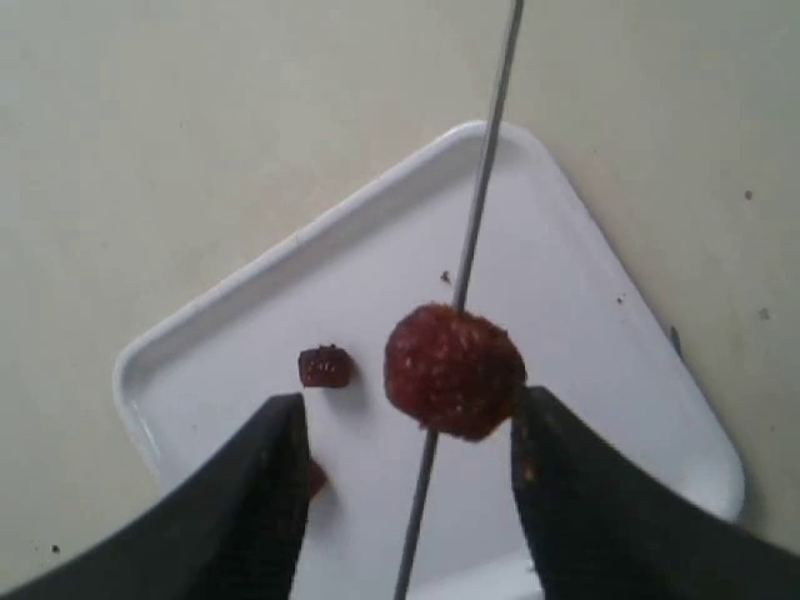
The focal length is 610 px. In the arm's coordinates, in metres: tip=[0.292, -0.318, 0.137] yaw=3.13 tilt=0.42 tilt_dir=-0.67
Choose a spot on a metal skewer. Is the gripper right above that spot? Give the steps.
Metal skewer: pixel (501, 86)
Going straight down, the gripper lands at: (415, 425)
Gap right in the picture ≈ -0.010 m (as if seen from straight overhead; perspective puts the point's pixel right of the landing spot)
Gap up in the picture ≈ 0.095 m
Picture right, in the arm's axes = (cos(yaw), sin(yaw)) = (cos(3.13), sin(3.13)) = (-1.000, 0.012)
Picture up, in the arm's axes = (-sin(yaw), cos(yaw)) = (-0.012, -1.000)
Move = gap right · picture right + gap up · picture up = -0.010 · (-1.000, 0.012) + 0.095 · (-0.012, -1.000) = (0.009, -0.095) m
Target = tip + move = (0.292, -0.318) + (0.009, -0.095) = (0.301, -0.413) m
Distance to move = √(0.009² + (-0.095)²) = 0.095 m
Lined up (within 0.02 m)? 0.095 ≥ 0.02, so no
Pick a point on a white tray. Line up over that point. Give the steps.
White tray: pixel (340, 281)
Going straight down, the gripper lands at: (415, 425)
Gap right in the picture ≈ -0.085 m
Gap up in the picture ≈ 0.010 m
Picture right, in the arm's axes = (cos(yaw), sin(yaw)) = (cos(3.13), sin(3.13)) = (-1.000, 0.012)
Picture up, in the arm's axes = (-sin(yaw), cos(yaw)) = (-0.012, -1.000)
Move = gap right · picture right + gap up · picture up = -0.085 · (-1.000, 0.012) + 0.010 · (-0.012, -1.000) = (0.085, -0.011) m
Target = tip + move = (0.292, -0.318) + (0.085, -0.011) = (0.377, -0.329) m
Distance to move = √(0.085² + (-0.011)²) = 0.086 m
Lined up to begin with (within 0.02 m)? 0.086 ≥ 0.02, so no
